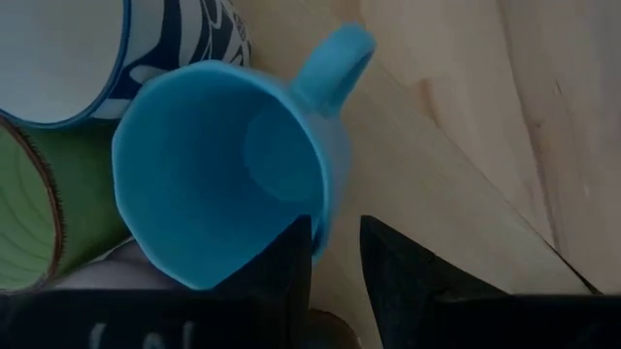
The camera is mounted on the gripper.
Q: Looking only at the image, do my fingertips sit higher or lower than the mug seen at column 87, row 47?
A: lower
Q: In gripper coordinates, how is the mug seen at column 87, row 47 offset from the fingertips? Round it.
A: left 3 inches, then up 2 inches, then forward 0 inches
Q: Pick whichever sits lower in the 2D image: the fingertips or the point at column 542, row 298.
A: the point at column 542, row 298
